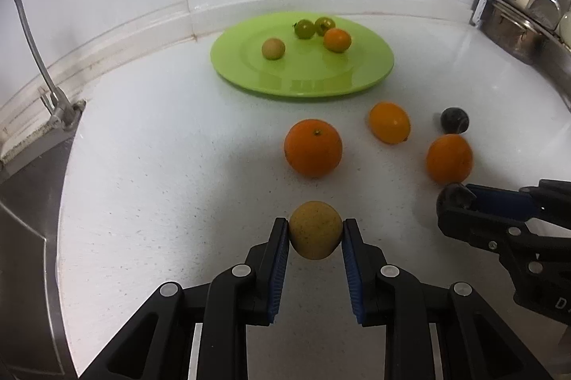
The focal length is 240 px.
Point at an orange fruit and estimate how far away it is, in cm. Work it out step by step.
Position in the image: (312, 144)
Edges: (292, 126), (334, 168)
Size in the image = sqrt((334 - 292)**2 + (168 - 126)**2) = 59 px
Real size ~ 4.0 cm
Distance = focal length * real size / size in the image = 240 * 4.0 / 59 = 16.3 cm
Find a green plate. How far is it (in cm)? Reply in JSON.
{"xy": [308, 70], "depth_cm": 25.0}
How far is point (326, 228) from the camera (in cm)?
10.8
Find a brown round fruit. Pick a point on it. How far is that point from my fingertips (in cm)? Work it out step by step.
Where the fingertips would meet: at (314, 226), depth ~ 13.1 cm
Brown round fruit: at (314, 223), depth ~ 10.8 cm
Ahead = object depth - fingertip depth = 10.8 - 13.1 = -2.3 cm
Right of the fingertips ~ 0.0 cm
Down from the fingertips ~ -0.8 cm
Total distance = sqrt(ahead**2 + right**2 + down**2) = sqrt((-2.3)**2 + 0.0**2 + (-0.8)**2) = 2.4 cm
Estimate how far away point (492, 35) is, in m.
0.46
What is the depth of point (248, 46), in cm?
27.1
